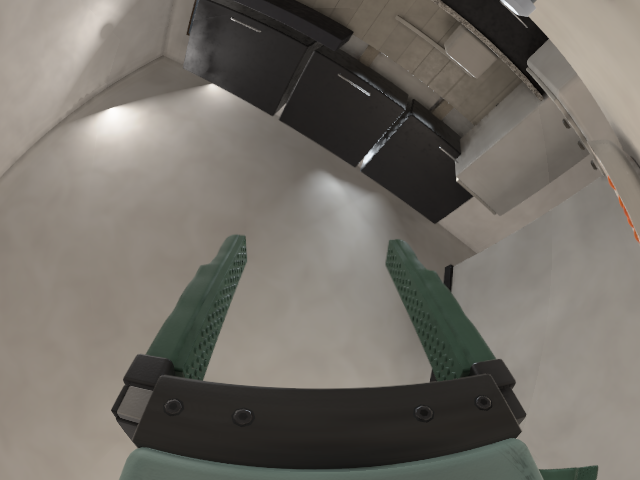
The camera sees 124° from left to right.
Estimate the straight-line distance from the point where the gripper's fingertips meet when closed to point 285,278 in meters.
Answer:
2.195

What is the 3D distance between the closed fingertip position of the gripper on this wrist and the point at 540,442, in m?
1.506

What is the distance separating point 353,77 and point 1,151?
3082mm

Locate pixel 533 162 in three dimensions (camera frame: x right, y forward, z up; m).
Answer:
(1.725, 1.899, 0.626)

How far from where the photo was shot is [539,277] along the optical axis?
4.575 ft

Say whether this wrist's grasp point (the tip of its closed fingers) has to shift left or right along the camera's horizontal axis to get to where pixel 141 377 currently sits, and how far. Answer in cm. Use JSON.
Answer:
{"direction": "left", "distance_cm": 4.6}

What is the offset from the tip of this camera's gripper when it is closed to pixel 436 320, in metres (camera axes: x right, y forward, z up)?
(0.044, -0.070, -0.023)

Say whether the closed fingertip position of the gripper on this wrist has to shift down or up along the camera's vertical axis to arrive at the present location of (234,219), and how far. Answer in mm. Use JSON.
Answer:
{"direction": "up", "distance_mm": 174}

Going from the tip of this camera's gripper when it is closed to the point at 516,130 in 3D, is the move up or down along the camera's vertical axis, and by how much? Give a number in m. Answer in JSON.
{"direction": "up", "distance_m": 0.831}

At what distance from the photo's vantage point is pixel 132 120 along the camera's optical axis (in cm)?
229.0

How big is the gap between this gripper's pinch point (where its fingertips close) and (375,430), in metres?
0.124

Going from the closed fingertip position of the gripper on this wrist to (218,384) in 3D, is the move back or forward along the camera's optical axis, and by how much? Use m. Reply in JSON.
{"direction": "back", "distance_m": 0.111}

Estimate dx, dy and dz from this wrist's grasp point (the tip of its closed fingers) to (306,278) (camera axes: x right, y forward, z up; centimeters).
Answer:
(-10.9, 224.3, -31.0)

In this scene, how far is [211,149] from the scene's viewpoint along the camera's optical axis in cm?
256.0

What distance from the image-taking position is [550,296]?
125.8 centimetres

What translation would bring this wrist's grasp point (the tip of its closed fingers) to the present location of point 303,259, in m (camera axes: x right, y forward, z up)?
(-0.137, 2.313, -0.158)

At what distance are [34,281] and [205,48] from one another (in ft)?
8.194

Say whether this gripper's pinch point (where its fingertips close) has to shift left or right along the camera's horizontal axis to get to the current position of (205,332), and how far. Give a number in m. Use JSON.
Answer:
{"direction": "left", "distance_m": 0.037}

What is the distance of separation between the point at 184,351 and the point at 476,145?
2.665m

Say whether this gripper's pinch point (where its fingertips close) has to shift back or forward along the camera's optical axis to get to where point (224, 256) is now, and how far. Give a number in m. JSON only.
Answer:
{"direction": "back", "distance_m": 0.032}
